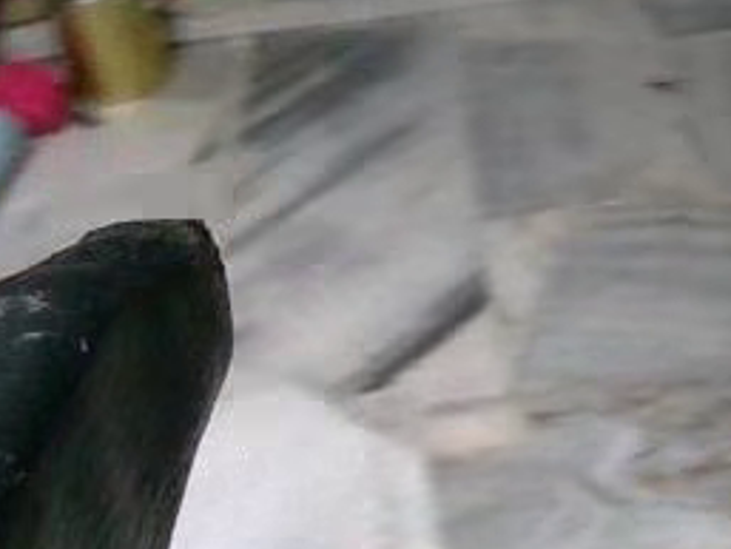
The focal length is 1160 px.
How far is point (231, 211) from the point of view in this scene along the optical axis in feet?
4.766

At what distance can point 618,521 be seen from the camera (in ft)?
3.378

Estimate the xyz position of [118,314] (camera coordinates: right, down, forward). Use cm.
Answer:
(-1.6, 0.3, 8.0)

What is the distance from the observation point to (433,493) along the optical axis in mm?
1086

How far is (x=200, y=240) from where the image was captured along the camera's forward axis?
0.323ft

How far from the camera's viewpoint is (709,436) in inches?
42.72

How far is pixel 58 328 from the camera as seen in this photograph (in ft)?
0.249

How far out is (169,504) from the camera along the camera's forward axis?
0.307ft

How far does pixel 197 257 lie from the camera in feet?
0.314

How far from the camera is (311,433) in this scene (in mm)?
1163
